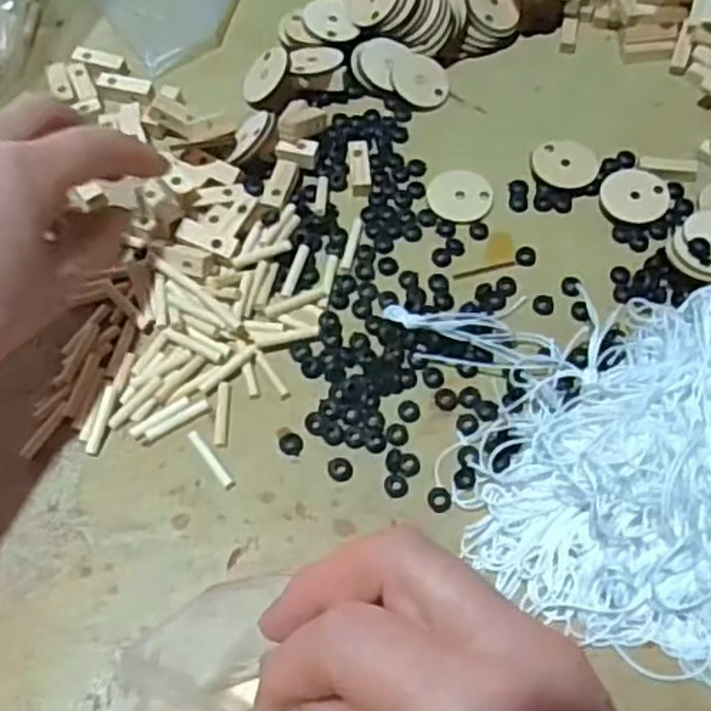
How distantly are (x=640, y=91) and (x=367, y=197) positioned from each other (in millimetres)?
174

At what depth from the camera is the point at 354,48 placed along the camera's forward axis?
450mm

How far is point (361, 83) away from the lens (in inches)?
17.82

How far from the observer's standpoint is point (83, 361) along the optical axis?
14.51 inches

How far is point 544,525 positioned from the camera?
0.325m

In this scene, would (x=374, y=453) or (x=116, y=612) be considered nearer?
(x=116, y=612)

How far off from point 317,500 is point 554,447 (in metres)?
0.102

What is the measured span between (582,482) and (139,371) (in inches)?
7.90

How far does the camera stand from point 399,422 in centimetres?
36.0

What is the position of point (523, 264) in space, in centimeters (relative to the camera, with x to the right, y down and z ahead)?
(8.4, -4.6, 39.8)

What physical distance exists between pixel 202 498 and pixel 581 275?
8.23 inches

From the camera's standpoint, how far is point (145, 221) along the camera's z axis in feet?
1.317

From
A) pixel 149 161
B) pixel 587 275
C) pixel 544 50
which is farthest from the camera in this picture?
pixel 544 50

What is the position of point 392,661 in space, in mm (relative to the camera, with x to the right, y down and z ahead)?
(9, 72, 188)

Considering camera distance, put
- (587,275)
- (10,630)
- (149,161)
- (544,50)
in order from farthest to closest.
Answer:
(544,50)
(587,275)
(149,161)
(10,630)

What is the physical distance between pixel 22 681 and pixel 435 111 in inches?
13.56

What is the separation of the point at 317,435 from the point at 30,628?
13.9 cm

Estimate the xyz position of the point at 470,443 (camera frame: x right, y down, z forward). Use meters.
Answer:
(0.051, 0.039, 0.351)

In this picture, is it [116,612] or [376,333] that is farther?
[376,333]

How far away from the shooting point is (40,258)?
0.305 metres

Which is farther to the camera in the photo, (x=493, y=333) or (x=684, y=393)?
(x=493, y=333)

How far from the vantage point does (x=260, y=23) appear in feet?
1.604

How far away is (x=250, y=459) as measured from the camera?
351 millimetres
